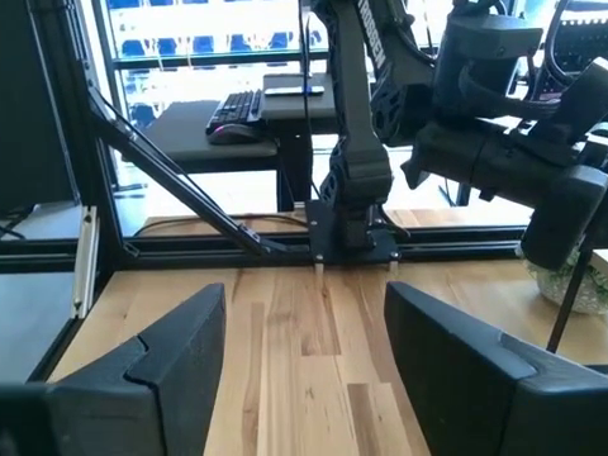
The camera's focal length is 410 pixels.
the surface at (x=63, y=351) range from camera:
44.8 centimeters.
the surface at (x=542, y=335) range from camera:
48.3 centimeters.
the surface at (x=484, y=351) range from camera:
7.0 centimeters.
the surface at (x=297, y=383) range from camera:
41.6 centimeters.
the surface at (x=147, y=56) range from camera:
310.1 centimeters.
